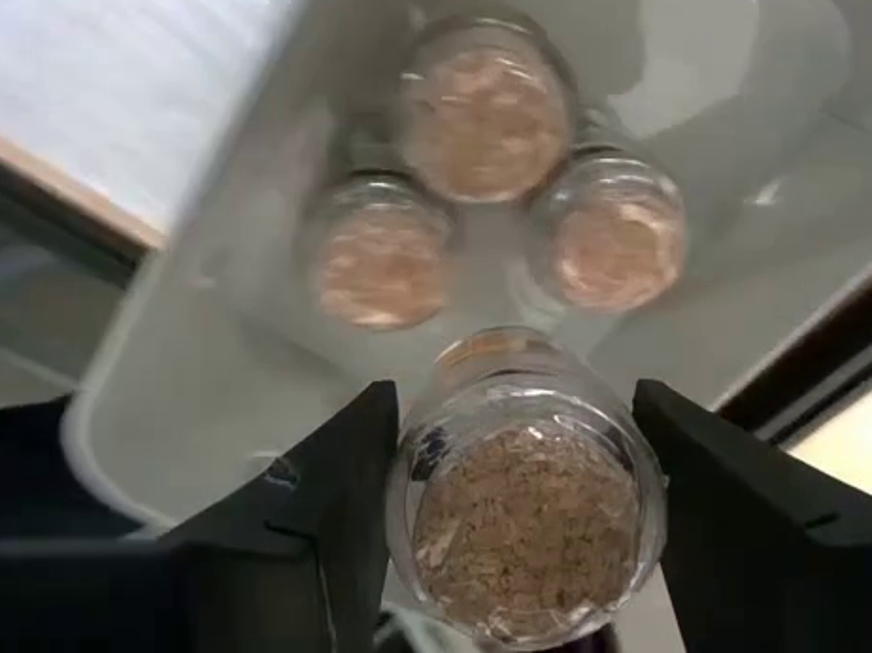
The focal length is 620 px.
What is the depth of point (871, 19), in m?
0.166
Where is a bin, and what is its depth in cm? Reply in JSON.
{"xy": [170, 368], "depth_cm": 15.6}
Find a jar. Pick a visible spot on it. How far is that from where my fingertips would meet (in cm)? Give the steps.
Where the fingertips would meet: at (529, 417), depth ~ 10.9 cm
Jar: at (527, 487), depth ~ 7.9 cm
Ahead = object depth - fingertip depth = 7.9 - 10.9 = -3.0 cm
Right of the fingertips ~ -0.3 cm
Down from the fingertips ~ 0.4 cm
Total distance = sqrt(ahead**2 + right**2 + down**2) = sqrt((-3.0)**2 + (-0.3)**2 + 0.4**2) = 3.0 cm
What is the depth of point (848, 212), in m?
0.159
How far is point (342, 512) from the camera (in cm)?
6.4
